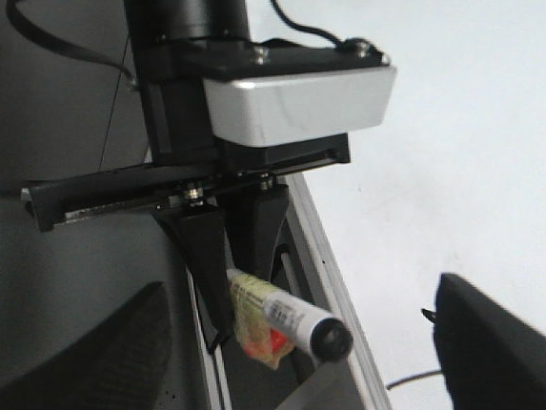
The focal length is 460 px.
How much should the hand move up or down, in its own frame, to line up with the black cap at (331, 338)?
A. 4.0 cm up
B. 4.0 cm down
B

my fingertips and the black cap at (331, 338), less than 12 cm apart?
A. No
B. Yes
B

